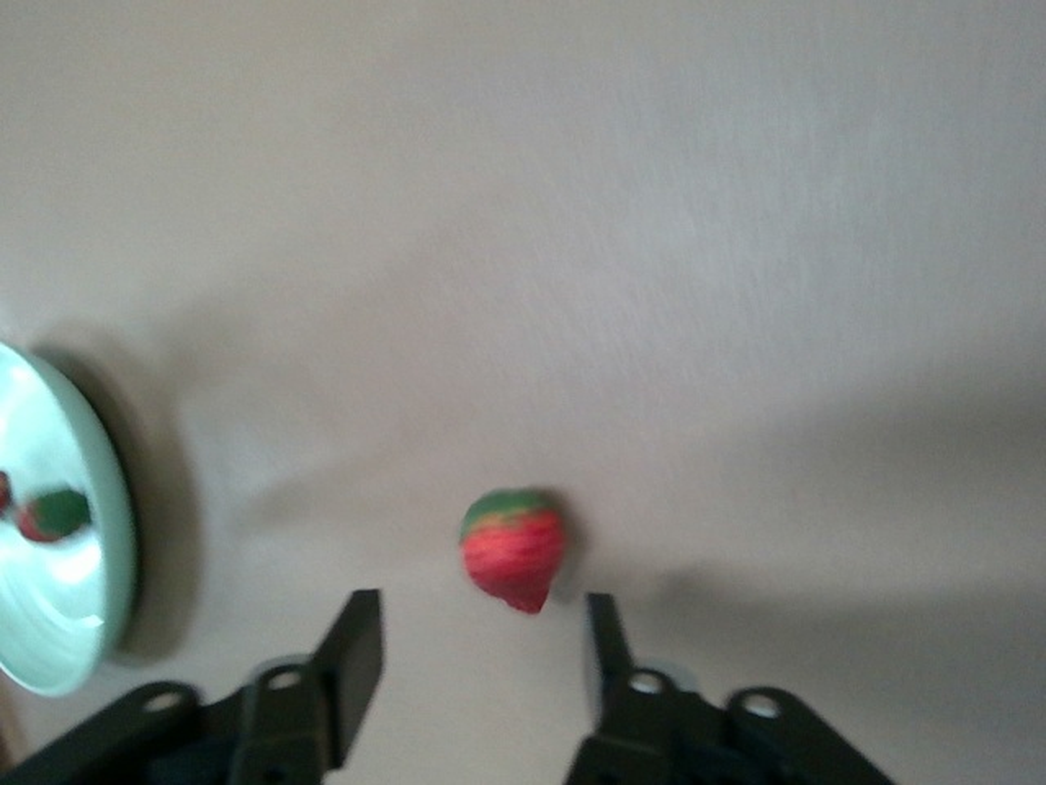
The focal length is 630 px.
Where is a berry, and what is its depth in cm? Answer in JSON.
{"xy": [515, 550], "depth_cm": 18.7}
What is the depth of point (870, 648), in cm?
16.5
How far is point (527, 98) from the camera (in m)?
0.195
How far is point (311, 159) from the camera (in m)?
0.243
